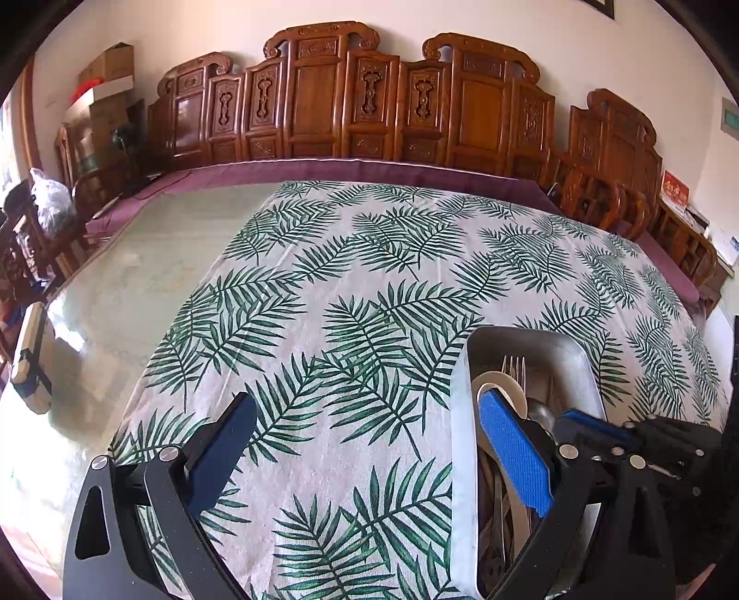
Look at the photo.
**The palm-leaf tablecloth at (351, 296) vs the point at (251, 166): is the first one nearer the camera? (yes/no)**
Yes.

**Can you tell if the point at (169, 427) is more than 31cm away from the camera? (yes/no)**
No.

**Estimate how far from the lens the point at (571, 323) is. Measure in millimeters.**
295mm.

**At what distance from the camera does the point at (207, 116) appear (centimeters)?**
98cm.

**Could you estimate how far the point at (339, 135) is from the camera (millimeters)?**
1020mm.

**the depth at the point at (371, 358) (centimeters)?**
26cm.

